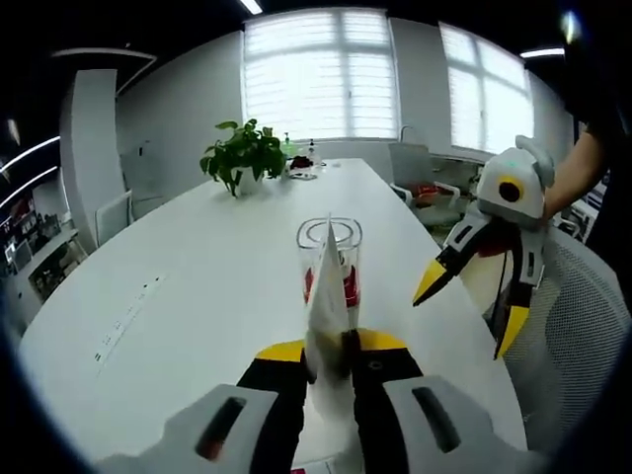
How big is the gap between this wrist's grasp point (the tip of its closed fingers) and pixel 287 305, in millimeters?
184

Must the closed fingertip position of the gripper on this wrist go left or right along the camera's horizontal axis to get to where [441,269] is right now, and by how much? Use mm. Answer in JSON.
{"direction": "right", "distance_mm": 122}

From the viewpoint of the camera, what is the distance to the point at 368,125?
209.4 centimetres

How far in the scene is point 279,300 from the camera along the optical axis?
30.4 cm

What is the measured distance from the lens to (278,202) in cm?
72.4

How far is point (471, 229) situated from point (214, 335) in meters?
0.345

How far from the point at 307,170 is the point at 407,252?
104.4 cm

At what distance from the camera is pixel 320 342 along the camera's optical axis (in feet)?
0.261

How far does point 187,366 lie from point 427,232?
0.539 metres

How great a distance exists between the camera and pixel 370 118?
2.052 m

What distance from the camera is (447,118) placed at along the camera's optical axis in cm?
189.9

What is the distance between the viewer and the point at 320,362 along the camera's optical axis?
0.081m

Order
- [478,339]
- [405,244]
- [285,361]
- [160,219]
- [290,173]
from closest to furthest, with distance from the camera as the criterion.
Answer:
[285,361]
[478,339]
[405,244]
[160,219]
[290,173]

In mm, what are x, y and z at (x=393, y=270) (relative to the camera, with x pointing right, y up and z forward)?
(129, -60, 352)

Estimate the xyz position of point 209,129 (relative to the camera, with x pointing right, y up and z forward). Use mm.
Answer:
(-1357, 1305, 2054)

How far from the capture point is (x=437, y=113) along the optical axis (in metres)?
1.885

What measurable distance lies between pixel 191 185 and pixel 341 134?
2035 mm

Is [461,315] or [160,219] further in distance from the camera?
[160,219]

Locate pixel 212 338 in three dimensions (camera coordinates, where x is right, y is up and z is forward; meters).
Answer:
(-0.148, -0.140, 0.234)

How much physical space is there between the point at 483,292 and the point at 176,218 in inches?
80.57

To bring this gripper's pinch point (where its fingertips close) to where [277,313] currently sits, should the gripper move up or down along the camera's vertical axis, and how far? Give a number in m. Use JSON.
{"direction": "down", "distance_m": 0.060}

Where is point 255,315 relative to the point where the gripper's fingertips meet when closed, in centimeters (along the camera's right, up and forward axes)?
(-9.2, -6.4, 15.2)

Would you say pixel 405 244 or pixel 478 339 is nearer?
pixel 478 339

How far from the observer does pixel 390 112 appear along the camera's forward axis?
6.532ft

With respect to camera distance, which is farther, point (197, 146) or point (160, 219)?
point (197, 146)

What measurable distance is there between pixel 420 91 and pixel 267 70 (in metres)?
1.794

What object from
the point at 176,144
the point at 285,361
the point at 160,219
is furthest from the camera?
the point at 176,144
